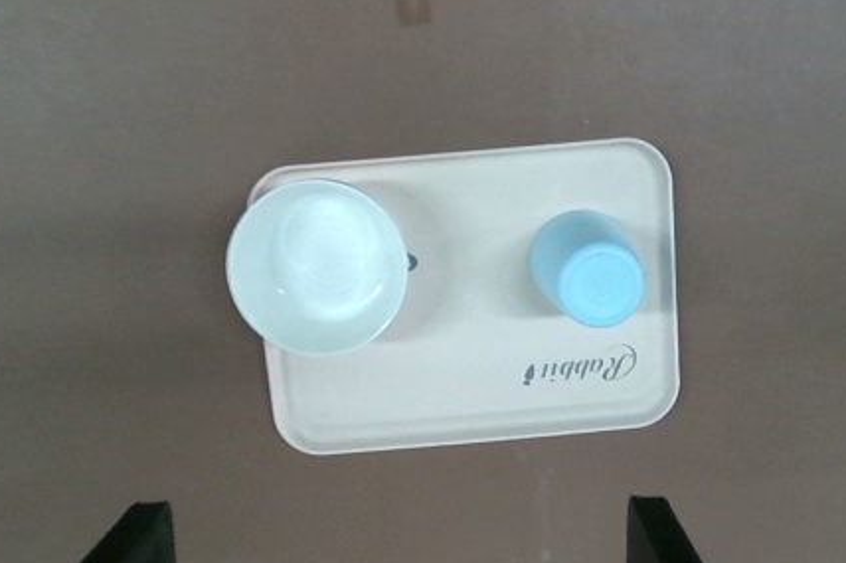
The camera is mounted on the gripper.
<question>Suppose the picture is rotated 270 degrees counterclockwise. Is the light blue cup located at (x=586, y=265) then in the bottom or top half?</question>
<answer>bottom</answer>
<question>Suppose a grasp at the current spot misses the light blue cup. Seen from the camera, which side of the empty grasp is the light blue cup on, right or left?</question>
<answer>right</answer>
